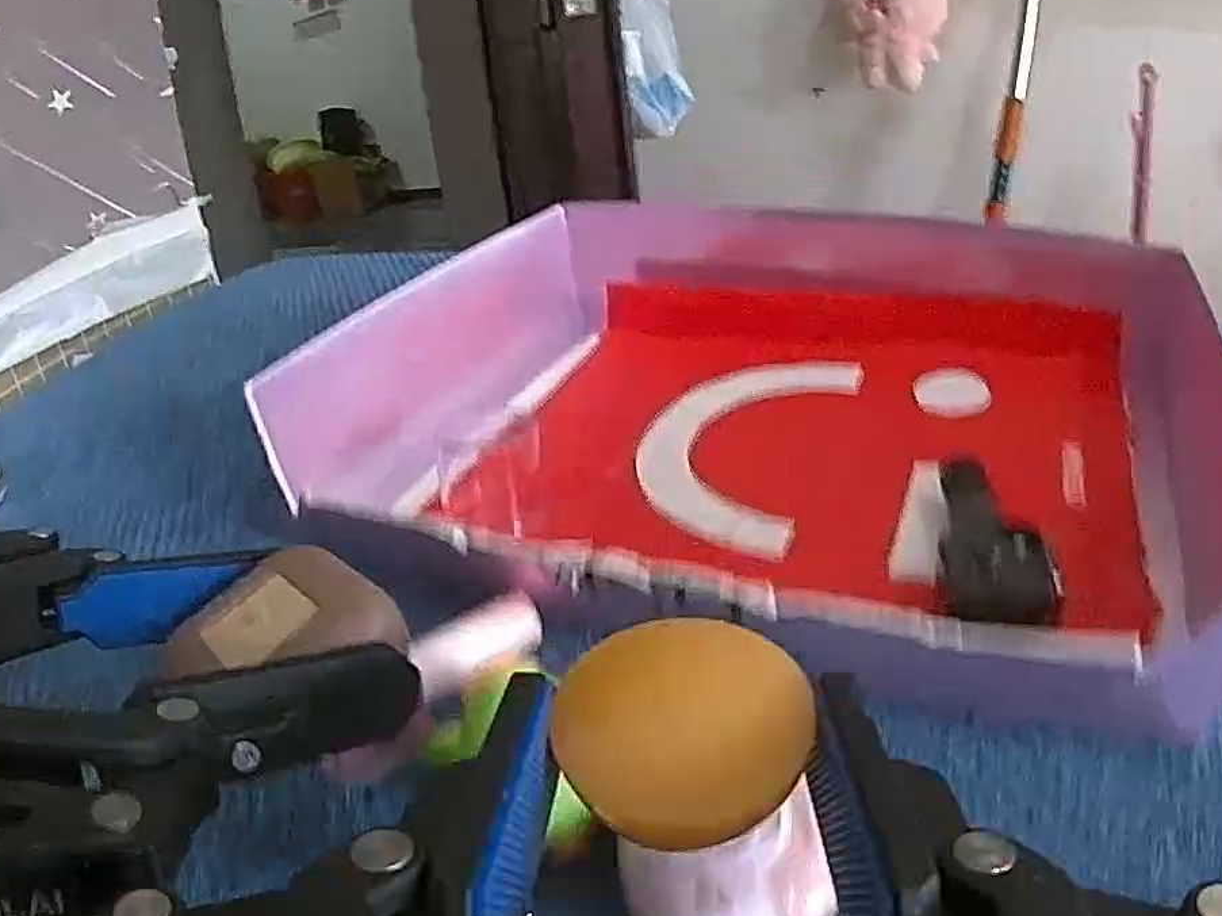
Hey, how wide's the orange disc? Tell me briefly.
Around 36 millimeters, I'd say.
What is the distance between the camera and the orange disc? Tell me briefly.
Roughly 112 millimeters from the viewpoint.
